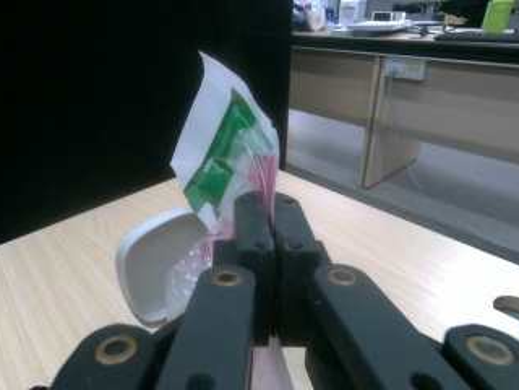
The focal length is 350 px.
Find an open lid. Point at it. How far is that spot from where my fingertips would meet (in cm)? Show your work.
Where the fingertips would meet: at (257, 215), depth ≈ 11.2 cm
Open lid: at (158, 265), depth ≈ 24.3 cm
Ahead = object depth - fingertip depth = 24.3 - 11.2 = 13.1 cm
Right of the fingertips ≈ -5.8 cm
Down from the fingertips ≈ 4.2 cm
Distance = sqrt(ahead^2 + right^2 + down^2) = sqrt(13.1^2 + (-5.8)^2 + 4.2^2) = 14.9 cm
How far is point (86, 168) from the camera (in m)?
0.97
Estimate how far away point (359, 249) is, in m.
0.48
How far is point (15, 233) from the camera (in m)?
0.90
